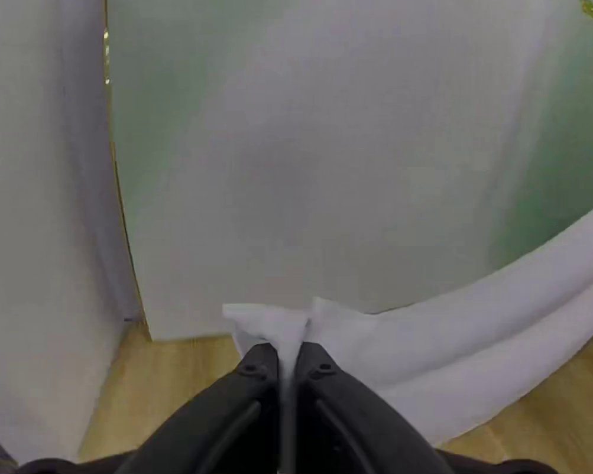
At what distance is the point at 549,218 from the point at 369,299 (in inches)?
18.71

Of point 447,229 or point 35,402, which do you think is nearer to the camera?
point 35,402

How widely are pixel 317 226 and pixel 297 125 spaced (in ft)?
0.537

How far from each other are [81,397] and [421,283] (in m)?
0.600

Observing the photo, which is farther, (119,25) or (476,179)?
(476,179)

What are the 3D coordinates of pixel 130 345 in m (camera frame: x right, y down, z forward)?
(-0.290, 0.197, 0.530)

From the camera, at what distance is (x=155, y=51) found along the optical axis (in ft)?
1.361

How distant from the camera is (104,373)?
454 millimetres

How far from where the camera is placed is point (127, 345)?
530 millimetres

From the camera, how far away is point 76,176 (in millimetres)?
431

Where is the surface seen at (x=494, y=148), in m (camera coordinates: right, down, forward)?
(0.382, -0.163, 0.559)

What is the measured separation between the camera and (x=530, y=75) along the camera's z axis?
1.739 feet

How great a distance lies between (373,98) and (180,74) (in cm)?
30.2

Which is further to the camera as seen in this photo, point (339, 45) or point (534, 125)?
point (534, 125)

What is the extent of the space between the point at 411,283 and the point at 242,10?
0.550 meters

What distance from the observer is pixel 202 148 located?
0.473 metres

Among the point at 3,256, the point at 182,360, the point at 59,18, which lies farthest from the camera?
the point at 182,360

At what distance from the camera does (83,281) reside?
43.8 centimetres

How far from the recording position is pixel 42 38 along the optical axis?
30.4 centimetres

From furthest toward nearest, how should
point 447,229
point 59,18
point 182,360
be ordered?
point 447,229 → point 182,360 → point 59,18

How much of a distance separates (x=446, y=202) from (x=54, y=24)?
70.2cm

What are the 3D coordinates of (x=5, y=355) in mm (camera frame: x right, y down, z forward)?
(-292, 129, 243)

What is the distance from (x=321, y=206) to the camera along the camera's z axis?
533 mm
